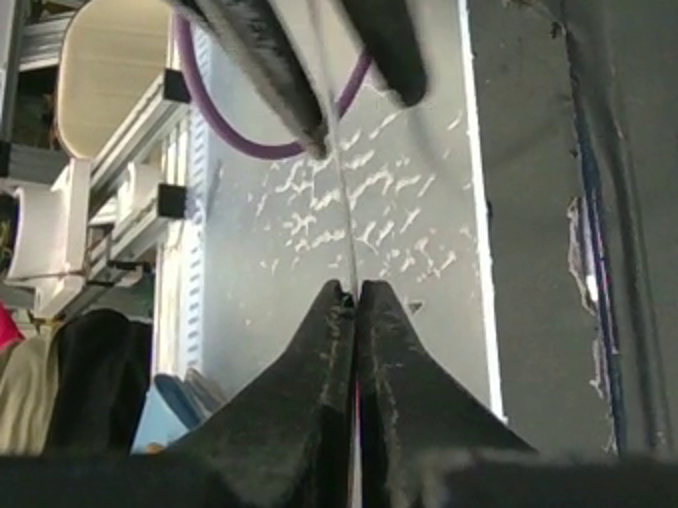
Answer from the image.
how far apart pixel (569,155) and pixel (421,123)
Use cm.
About 11.1 centimeters, straight-line.

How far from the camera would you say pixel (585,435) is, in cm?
I'd estimate 31.2 centimeters.

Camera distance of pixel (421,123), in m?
It's roughly 0.428 meters from the lens.

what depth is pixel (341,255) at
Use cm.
Estimated at 48.7 centimeters.

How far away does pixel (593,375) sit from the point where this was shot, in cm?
31.1 centimeters from the camera.

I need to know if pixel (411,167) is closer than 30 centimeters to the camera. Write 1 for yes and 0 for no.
0

